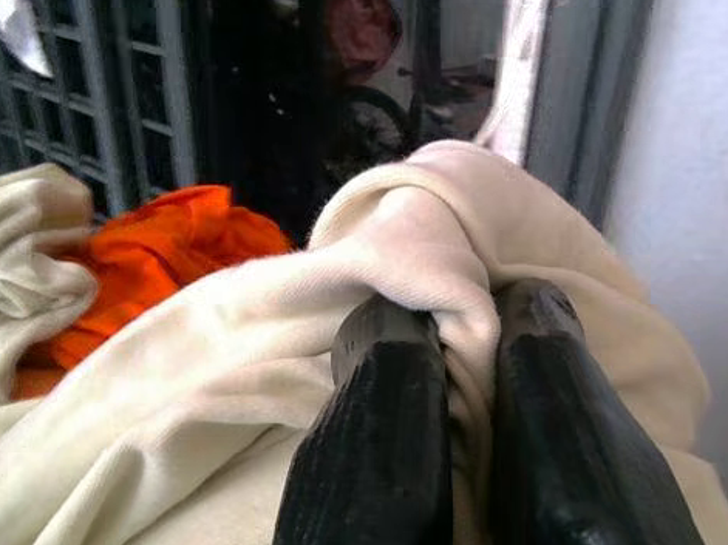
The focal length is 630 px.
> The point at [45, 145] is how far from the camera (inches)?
~55.4 inches
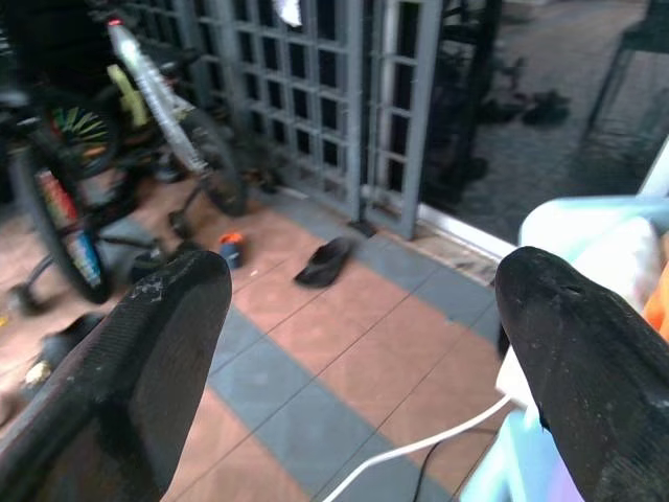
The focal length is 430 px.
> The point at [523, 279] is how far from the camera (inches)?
~3.5 inches
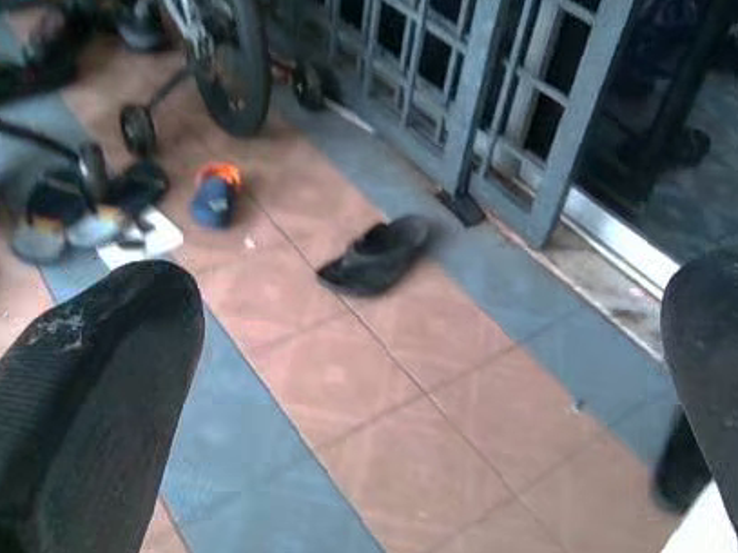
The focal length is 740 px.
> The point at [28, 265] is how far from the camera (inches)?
~45.4 inches
